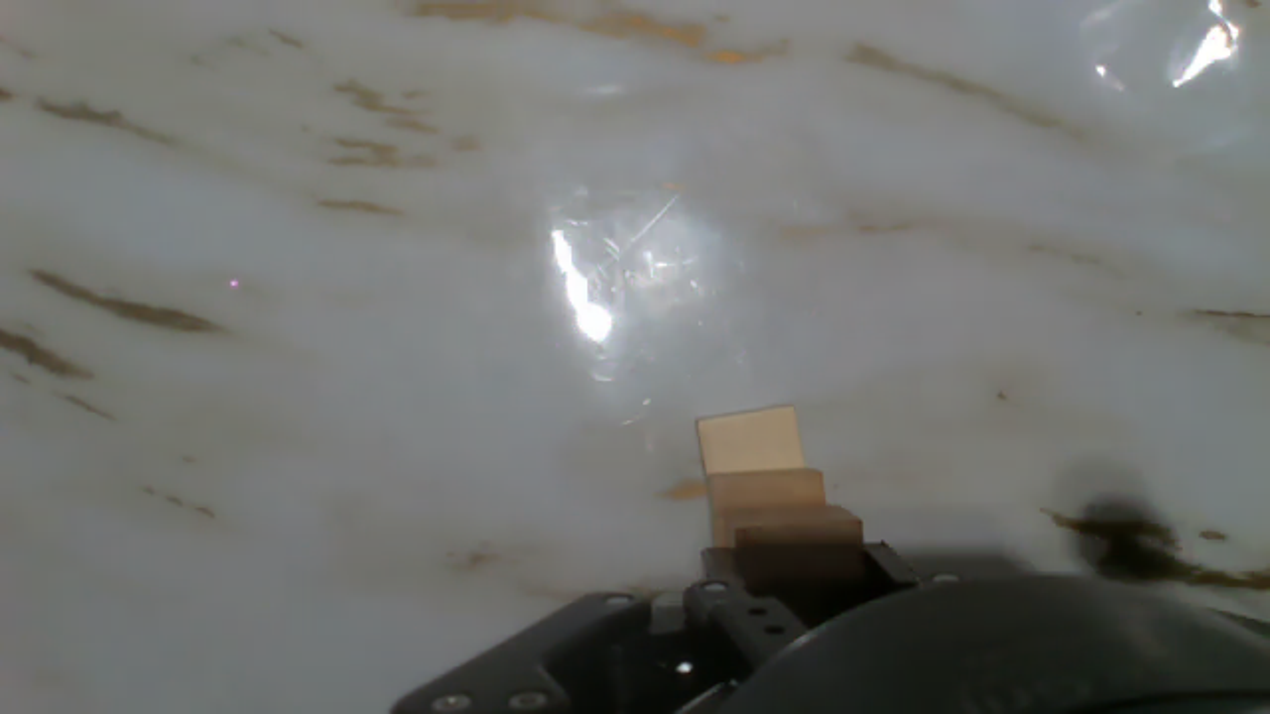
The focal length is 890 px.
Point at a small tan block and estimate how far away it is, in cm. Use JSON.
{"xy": [751, 443], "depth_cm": 29.3}
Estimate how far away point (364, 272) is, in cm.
30.2
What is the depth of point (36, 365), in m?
0.305
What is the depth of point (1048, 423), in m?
0.292
